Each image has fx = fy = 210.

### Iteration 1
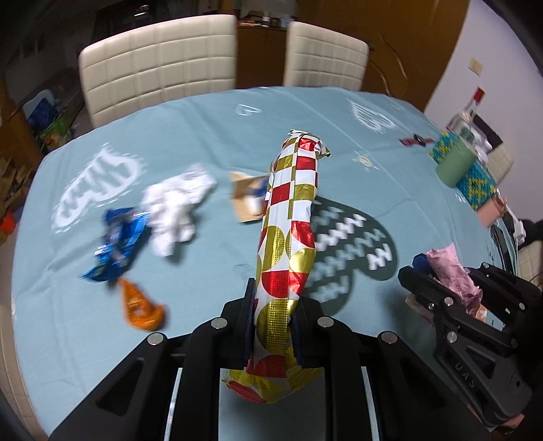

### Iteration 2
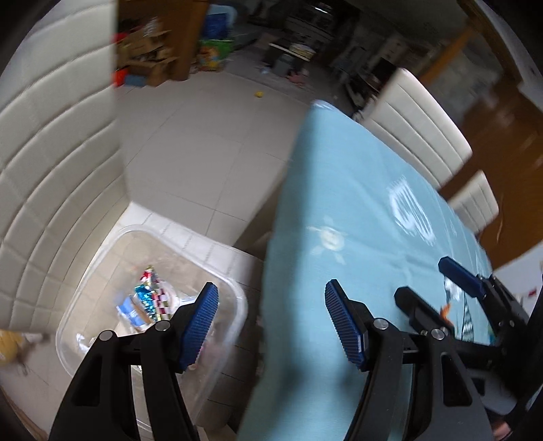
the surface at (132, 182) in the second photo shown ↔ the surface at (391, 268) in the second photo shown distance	115.3 centimeters
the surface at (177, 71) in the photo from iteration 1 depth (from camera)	35.6 centimeters
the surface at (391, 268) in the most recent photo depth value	21.9 centimeters
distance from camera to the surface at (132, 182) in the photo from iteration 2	90.1 centimeters
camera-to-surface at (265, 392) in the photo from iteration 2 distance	13.5 centimeters
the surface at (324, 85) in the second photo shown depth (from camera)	290.5 centimeters
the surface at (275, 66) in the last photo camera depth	219.0 centimeters
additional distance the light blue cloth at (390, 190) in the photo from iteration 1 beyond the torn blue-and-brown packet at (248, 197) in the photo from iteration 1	5.7 centimeters
